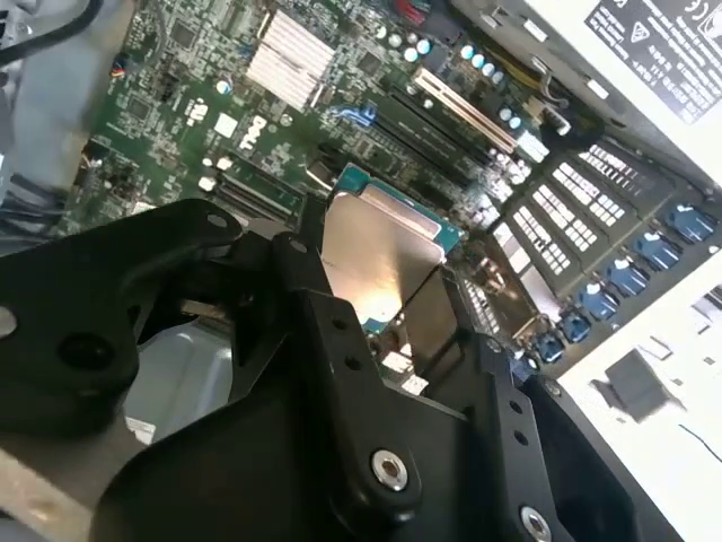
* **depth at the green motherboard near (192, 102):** 29.9 centimeters
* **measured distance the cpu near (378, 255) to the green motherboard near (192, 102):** 22.2 centimeters
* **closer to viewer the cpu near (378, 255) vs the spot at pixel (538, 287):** the cpu near (378, 255)
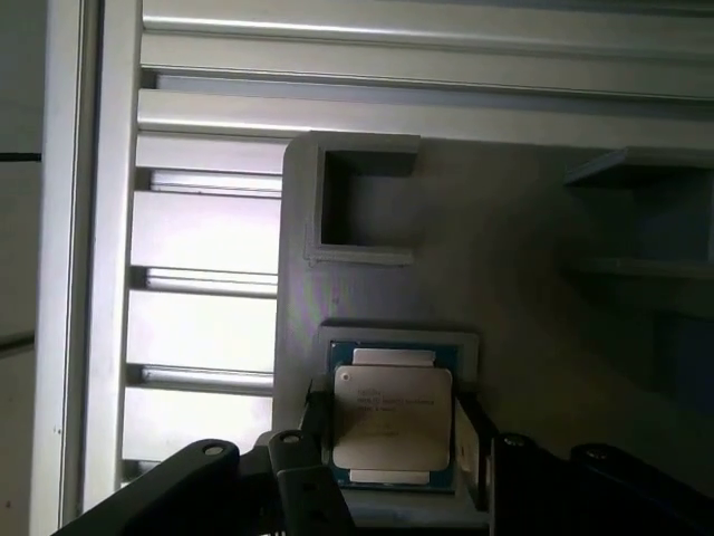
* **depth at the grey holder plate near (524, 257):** 16.8 centimeters
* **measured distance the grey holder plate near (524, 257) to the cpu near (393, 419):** 7.8 centimeters
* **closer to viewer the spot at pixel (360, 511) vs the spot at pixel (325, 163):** the spot at pixel (325, 163)
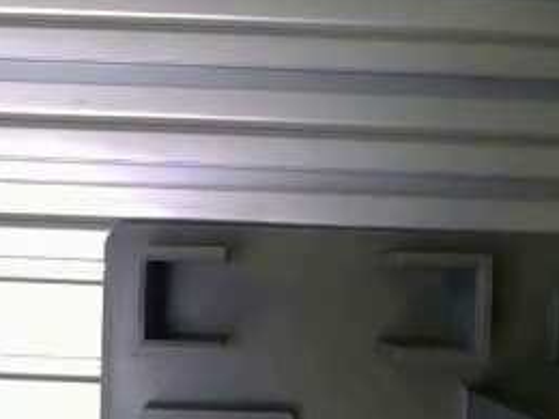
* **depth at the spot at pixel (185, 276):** 33.2 centimeters
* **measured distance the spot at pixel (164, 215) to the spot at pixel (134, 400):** 7.4 centimeters
